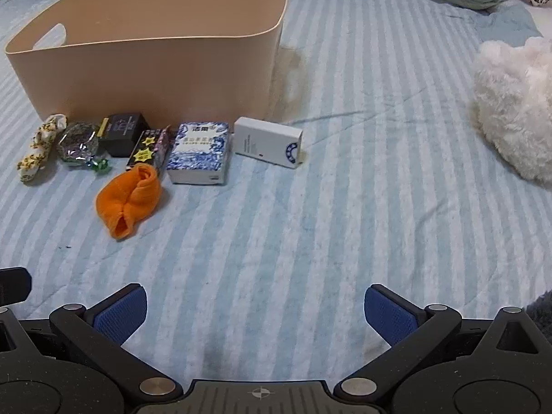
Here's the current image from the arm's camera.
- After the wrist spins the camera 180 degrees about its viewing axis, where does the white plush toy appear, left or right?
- Left.
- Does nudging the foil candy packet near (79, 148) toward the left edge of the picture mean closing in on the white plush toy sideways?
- No.
